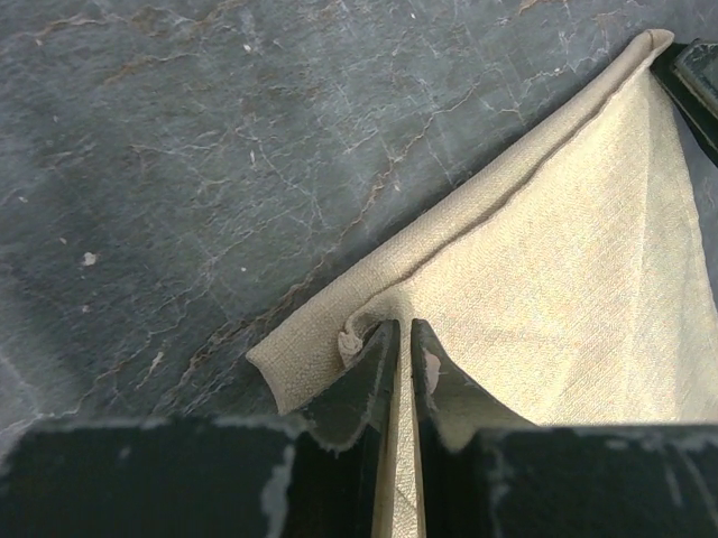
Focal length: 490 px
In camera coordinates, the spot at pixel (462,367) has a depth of 6.6 in.
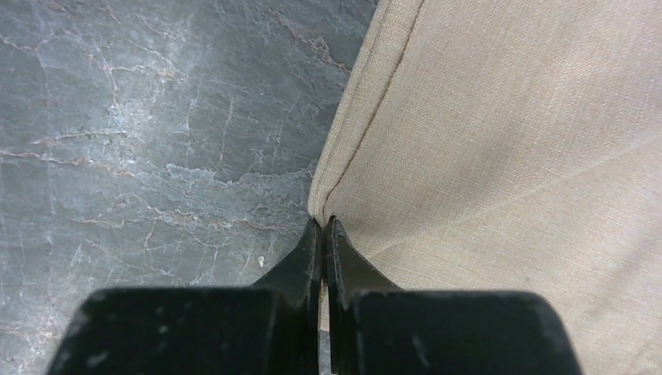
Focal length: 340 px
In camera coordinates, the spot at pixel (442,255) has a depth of 6.7 in.
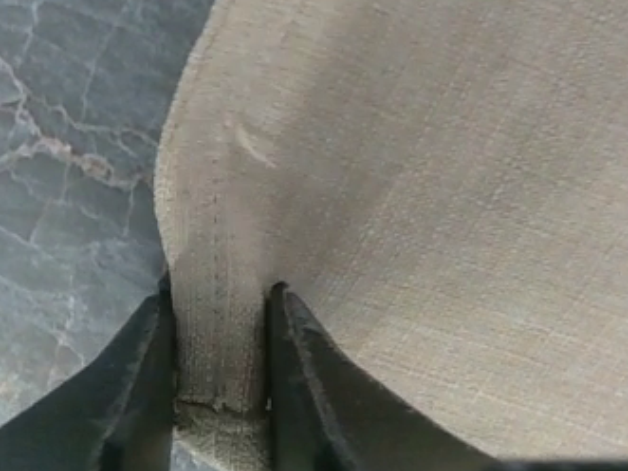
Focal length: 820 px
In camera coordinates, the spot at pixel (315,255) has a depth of 5.8 in.
